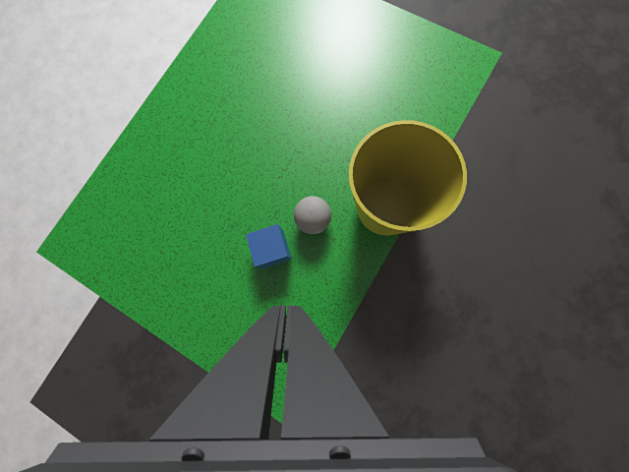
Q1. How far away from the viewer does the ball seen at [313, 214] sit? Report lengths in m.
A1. 0.300m

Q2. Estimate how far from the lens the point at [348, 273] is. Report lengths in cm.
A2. 32.7cm

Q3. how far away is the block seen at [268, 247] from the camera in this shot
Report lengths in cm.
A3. 30.3cm

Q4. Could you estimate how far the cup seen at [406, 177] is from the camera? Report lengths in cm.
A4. 31.8cm

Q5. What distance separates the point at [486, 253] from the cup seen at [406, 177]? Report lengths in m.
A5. 0.118m

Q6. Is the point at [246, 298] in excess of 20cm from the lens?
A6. Yep

